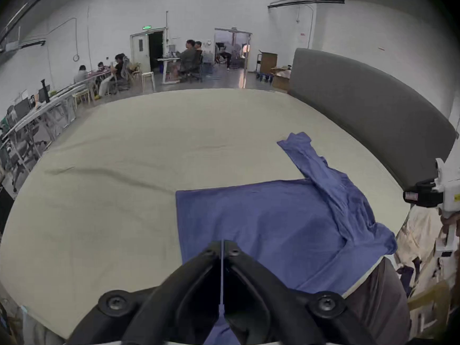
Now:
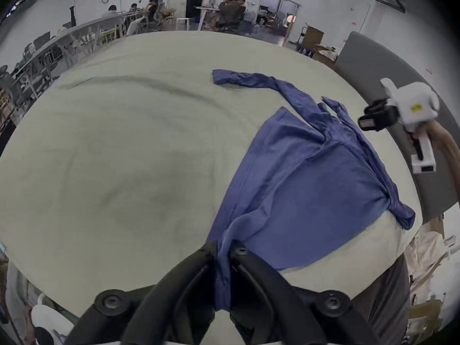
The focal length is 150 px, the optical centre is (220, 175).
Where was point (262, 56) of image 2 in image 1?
[212, 112]
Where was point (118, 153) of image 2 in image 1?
[104, 244]
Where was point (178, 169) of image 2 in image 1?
[143, 253]
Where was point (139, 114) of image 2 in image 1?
[112, 210]
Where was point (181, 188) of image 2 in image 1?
[147, 266]
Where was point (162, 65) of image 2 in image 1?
[123, 152]
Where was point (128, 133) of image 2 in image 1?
[107, 228]
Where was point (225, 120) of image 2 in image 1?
[172, 206]
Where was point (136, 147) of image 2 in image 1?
[115, 239]
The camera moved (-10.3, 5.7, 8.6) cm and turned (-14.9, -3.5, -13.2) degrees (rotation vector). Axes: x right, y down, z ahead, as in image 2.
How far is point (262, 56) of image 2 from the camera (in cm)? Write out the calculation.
Same point in image 1: (212, 112)
Lens distortion: too large to triangulate
Depth by eye ≈ 54.4 cm
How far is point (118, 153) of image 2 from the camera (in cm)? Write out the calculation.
Same point in image 1: (104, 244)
Lens distortion: too large to triangulate
Depth by eye ≈ 19.4 cm
